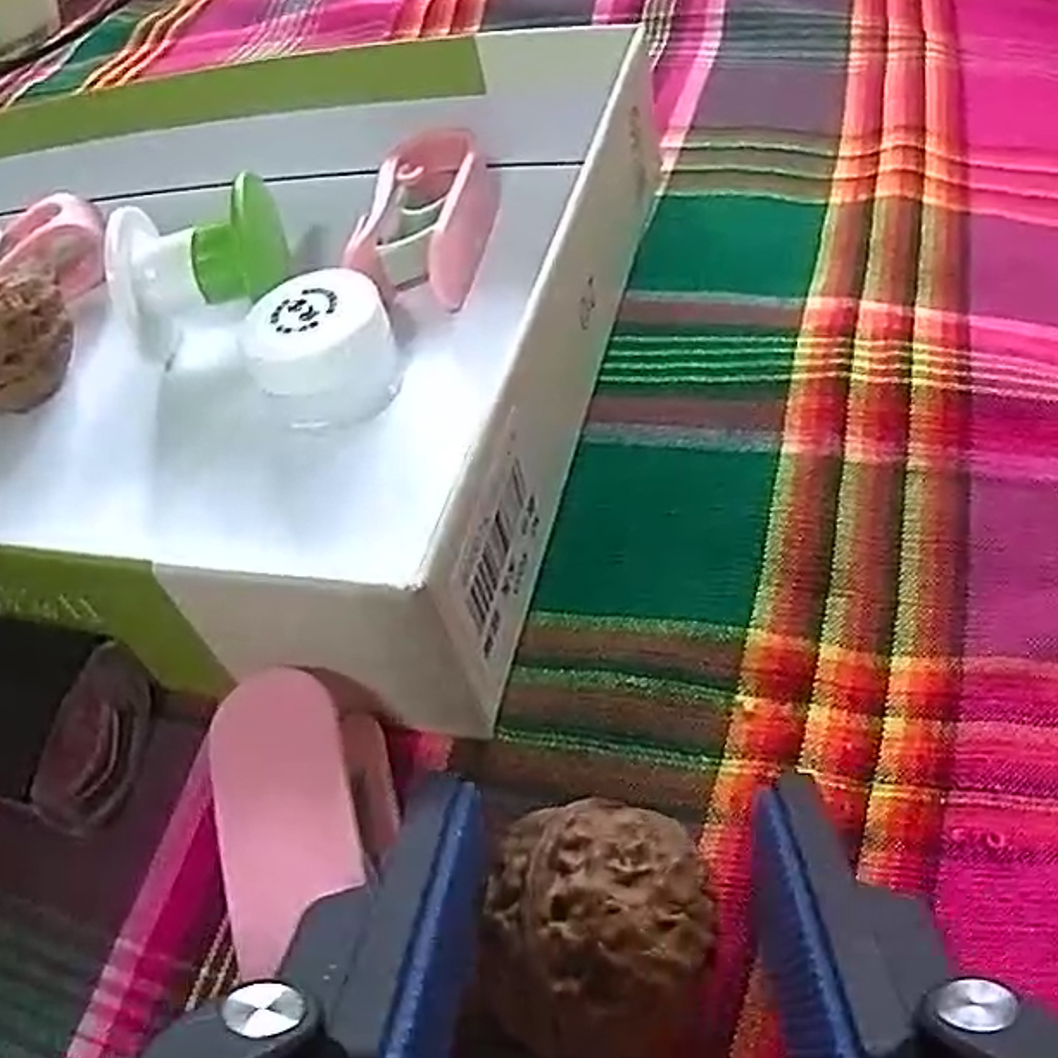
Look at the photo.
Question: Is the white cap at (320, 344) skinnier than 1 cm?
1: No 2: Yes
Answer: 1

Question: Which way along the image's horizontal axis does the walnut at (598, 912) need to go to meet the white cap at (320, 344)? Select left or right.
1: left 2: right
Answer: 1

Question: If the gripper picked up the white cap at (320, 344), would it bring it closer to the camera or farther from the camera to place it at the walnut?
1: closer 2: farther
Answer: 1

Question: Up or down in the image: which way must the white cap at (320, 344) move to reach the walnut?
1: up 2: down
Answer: 2

